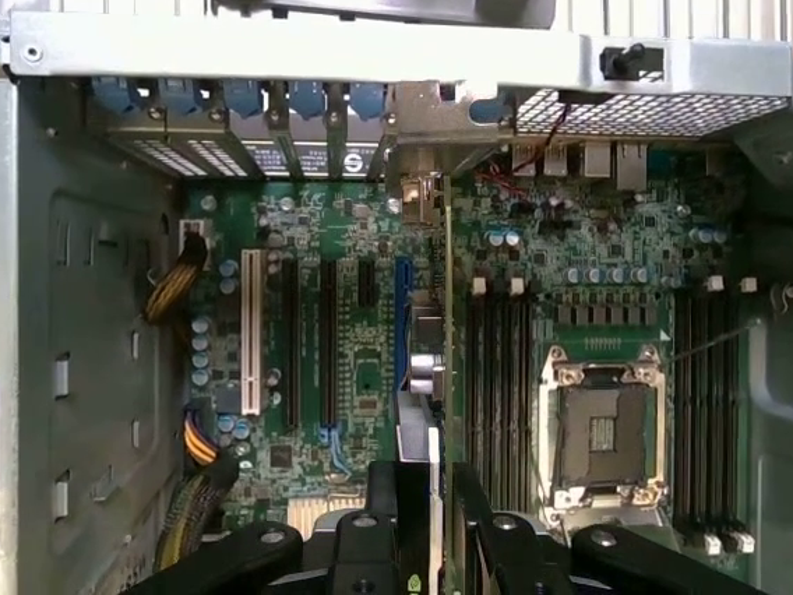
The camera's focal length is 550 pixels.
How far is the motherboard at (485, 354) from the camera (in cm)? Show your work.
Physical size ≈ 31.2 cm
Endpoints: (188, 346), (741, 361)
Size in pixels = sqrt((741 - 188)^2 + (361 - 346)^2) = 553 px
Distance from the camera = focal length * physical size / size in pixels = 550 * 31.2 / 553 = 31.0 cm
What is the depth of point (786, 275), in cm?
29.3
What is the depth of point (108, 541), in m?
0.207
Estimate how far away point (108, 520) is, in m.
0.207
